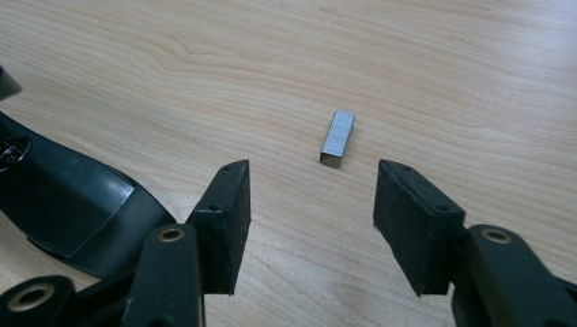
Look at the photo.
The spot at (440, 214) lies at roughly 7 centimeters from the camera.
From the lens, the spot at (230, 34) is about 25 centimeters away.
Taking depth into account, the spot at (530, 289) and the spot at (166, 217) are 14 centimeters apart.
